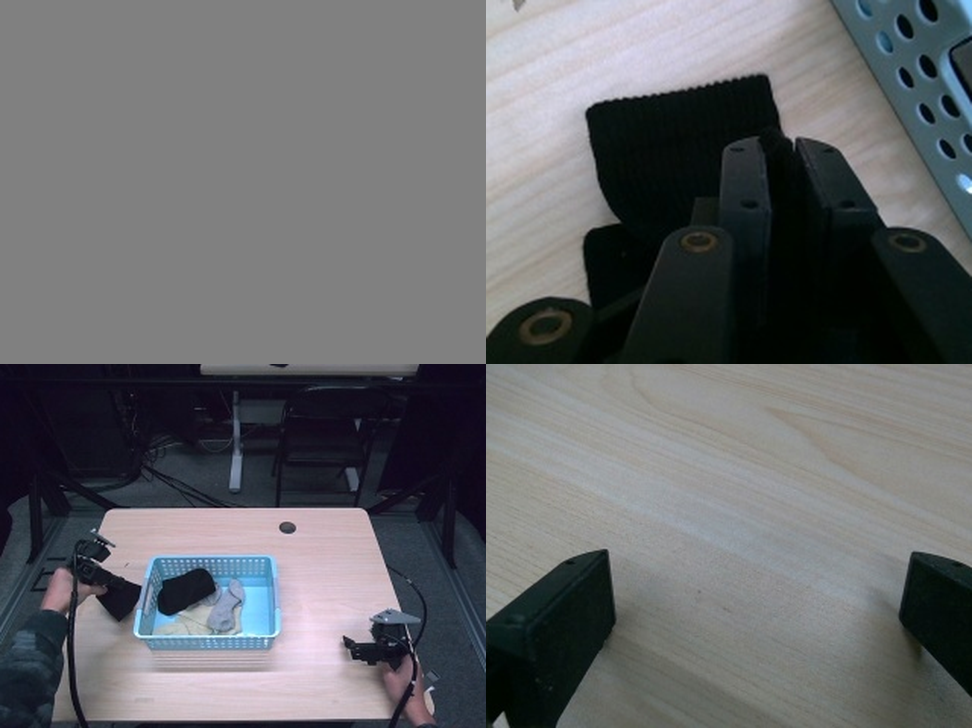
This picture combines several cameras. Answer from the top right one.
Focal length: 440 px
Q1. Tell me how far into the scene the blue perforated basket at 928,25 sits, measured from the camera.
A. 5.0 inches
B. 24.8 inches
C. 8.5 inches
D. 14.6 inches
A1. A.

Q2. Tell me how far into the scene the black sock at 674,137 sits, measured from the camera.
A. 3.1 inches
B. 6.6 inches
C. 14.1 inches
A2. B.

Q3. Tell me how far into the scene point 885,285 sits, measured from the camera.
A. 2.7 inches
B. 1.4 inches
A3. A.

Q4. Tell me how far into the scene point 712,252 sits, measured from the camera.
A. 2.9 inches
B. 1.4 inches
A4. A.

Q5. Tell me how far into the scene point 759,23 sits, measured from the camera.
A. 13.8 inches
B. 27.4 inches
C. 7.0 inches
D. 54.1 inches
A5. C.

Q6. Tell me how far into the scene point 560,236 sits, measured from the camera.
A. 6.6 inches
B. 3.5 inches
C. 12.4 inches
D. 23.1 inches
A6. A.

